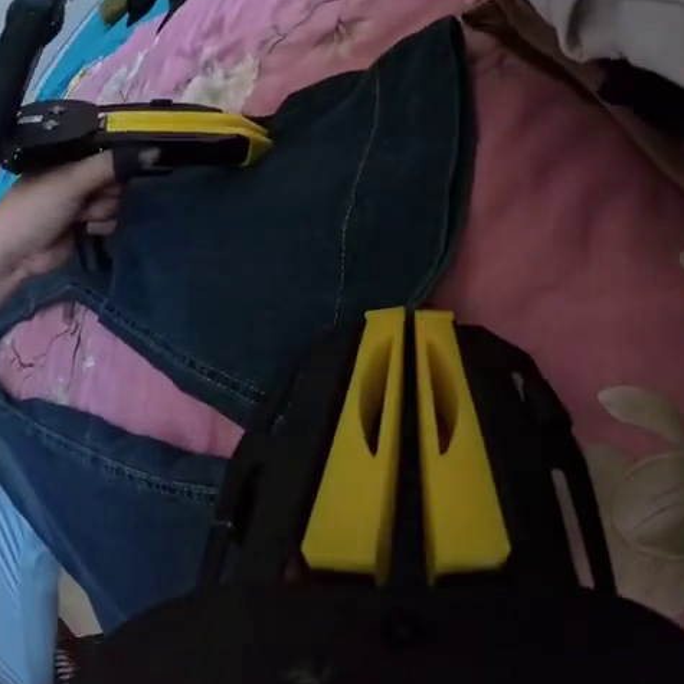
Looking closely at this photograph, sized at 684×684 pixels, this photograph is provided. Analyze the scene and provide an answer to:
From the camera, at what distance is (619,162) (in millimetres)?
151

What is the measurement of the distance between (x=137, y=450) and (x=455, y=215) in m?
0.26

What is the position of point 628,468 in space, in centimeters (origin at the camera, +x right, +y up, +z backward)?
(10.9, -5.2, -12.6)

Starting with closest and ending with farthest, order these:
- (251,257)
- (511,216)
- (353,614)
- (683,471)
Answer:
1. (353,614)
2. (683,471)
3. (511,216)
4. (251,257)

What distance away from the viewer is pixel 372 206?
210mm

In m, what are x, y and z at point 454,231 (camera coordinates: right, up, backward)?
(0.053, 0.053, -0.184)

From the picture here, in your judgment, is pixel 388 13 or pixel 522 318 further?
pixel 388 13

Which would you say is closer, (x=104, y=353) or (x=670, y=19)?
(x=670, y=19)

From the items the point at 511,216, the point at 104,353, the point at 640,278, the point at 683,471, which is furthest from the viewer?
the point at 104,353

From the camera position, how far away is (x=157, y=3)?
70.2 cm

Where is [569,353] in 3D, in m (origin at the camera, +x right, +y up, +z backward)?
(0.093, -0.006, -0.149)

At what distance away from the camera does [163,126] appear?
0.23 meters

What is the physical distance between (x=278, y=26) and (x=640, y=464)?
470 mm

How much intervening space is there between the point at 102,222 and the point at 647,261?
33.3 centimetres

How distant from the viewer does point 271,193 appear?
0.25m

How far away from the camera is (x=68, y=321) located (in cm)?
40.5

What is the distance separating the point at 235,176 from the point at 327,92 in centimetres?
9.0

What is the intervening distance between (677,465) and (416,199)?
173 mm

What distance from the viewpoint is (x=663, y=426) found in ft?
0.40

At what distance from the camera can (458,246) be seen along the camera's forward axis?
0.18 metres

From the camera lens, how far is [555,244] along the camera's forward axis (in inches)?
6.34

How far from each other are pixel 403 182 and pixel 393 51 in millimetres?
113
